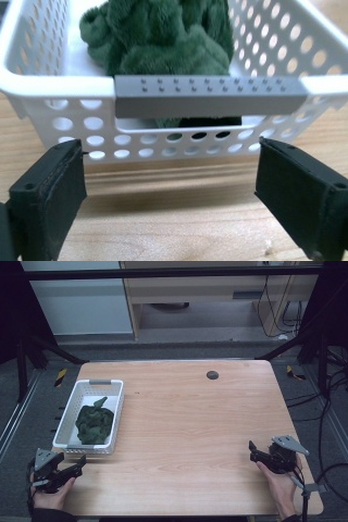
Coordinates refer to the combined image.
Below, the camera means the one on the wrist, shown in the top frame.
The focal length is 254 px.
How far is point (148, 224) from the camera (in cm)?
14.3
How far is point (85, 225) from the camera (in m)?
0.140
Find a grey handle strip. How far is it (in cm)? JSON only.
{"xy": [209, 96], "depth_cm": 9.9}
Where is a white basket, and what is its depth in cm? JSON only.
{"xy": [74, 111], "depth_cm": 10.9}
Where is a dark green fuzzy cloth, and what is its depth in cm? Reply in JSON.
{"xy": [160, 35], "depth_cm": 13.9}
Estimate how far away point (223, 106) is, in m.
0.104
